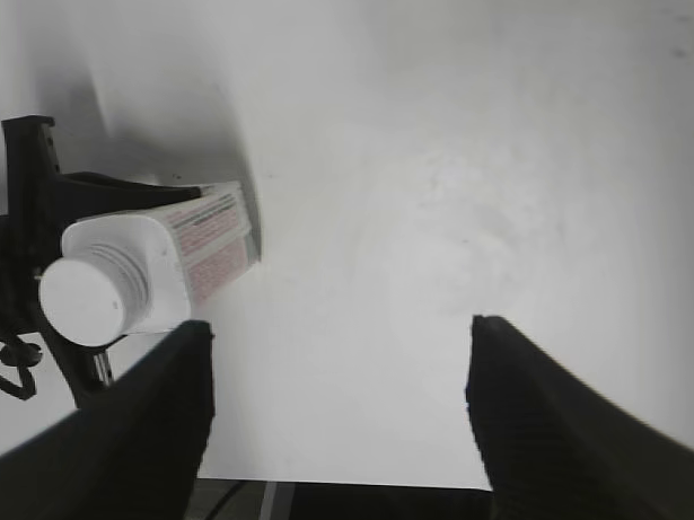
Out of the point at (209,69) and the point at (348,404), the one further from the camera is the point at (348,404).
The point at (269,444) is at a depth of 39.5 cm.
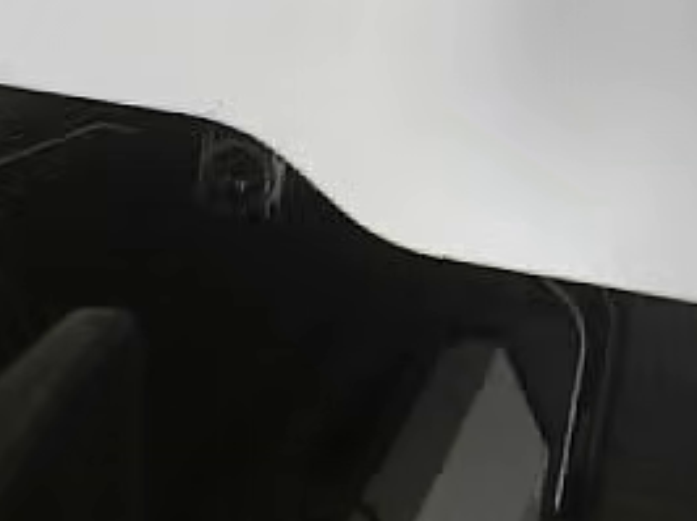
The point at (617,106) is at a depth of 28.6 cm.
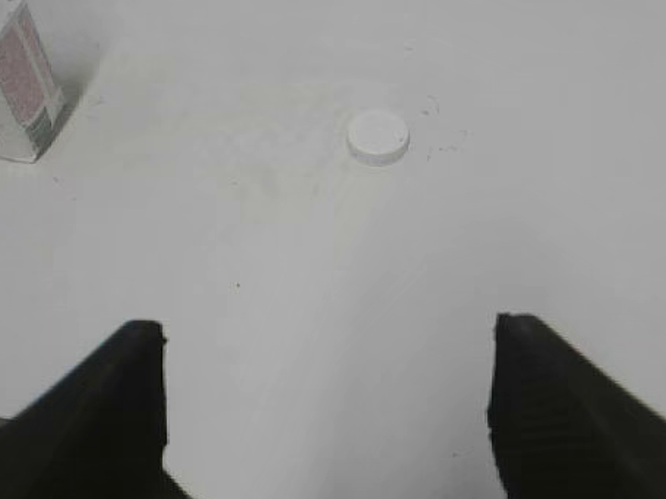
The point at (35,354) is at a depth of 37.2 cm.
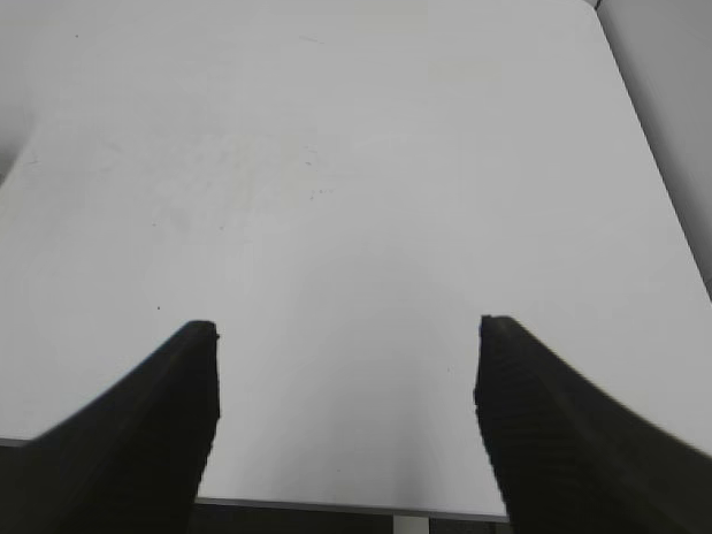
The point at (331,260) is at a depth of 42.2 cm.
